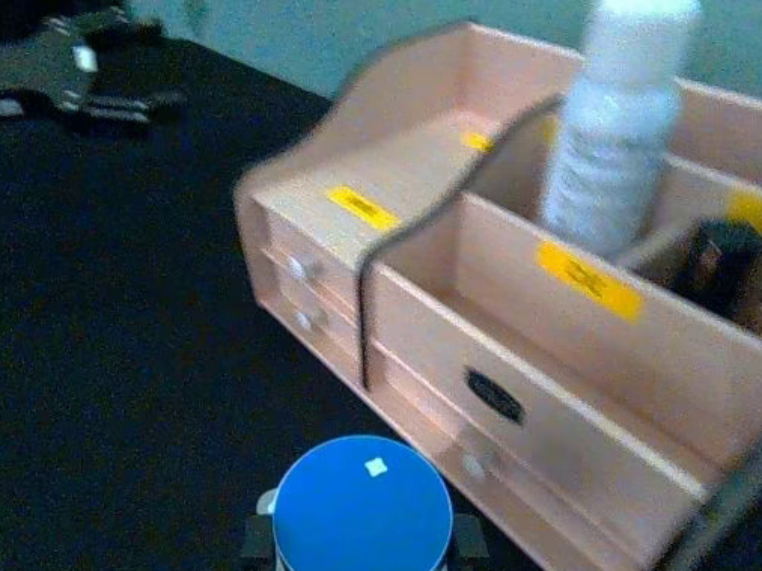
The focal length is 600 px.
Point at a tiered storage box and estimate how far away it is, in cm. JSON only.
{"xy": [565, 366], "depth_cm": 28.2}
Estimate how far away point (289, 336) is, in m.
0.375
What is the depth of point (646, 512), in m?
0.201
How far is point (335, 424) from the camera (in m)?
0.323
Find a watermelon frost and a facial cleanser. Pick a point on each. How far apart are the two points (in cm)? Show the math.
Watermelon frost: pixel (360, 517), depth ≈ 15.1 cm
Facial cleanser: pixel (618, 124), depth ≈ 22.2 cm
Gap in the image plane ≈ 16.3 cm
Depth gap = 22.2 - 15.1 = 7.1 cm
Total distance = √(gap in the image plane² + depth gap²) = √(16.3² + 7.1²) = 17.8 cm
